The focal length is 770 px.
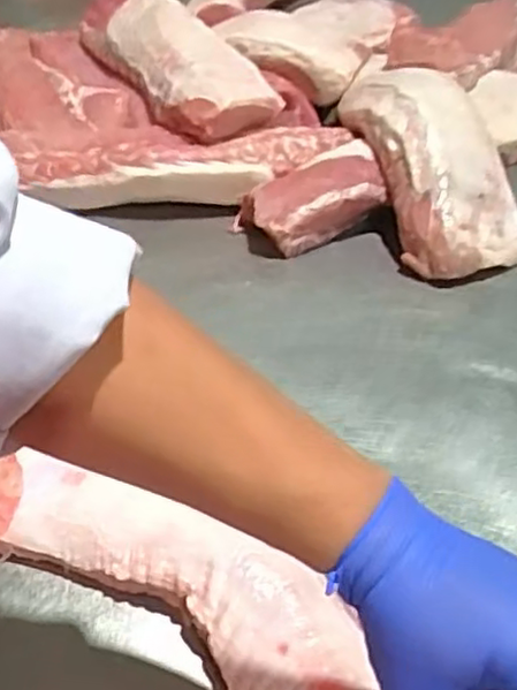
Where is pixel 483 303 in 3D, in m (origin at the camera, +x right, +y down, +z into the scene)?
(0.236, -0.040, 0.845)

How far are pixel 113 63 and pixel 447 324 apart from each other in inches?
23.72

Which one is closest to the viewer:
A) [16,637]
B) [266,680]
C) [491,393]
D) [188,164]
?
[266,680]

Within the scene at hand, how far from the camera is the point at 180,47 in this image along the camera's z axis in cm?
102.9

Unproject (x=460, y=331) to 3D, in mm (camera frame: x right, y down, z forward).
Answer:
(203, -11, 808)

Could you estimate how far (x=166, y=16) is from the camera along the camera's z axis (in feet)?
3.630

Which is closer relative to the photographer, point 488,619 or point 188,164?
point 488,619

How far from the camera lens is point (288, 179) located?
92.9 cm

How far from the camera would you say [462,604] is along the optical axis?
309mm

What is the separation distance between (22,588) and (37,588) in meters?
0.011

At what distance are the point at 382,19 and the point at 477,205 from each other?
1.727 feet

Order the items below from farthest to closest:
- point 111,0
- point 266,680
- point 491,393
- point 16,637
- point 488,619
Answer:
point 111,0
point 491,393
point 16,637
point 266,680
point 488,619

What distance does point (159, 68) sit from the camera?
1.027 metres

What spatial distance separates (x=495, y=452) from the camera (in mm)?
682

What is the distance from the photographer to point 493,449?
68.3cm

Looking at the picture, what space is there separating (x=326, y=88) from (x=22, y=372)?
880mm

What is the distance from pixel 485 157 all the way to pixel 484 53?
1.132 feet

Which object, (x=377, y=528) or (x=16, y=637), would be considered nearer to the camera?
(x=377, y=528)

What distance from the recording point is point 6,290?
288 millimetres

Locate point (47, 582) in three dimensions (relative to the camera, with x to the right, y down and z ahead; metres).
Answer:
(-0.162, 0.182, 0.567)

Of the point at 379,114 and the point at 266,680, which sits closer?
the point at 266,680

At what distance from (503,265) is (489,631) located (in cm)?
63.1

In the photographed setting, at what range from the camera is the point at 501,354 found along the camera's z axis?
780 mm
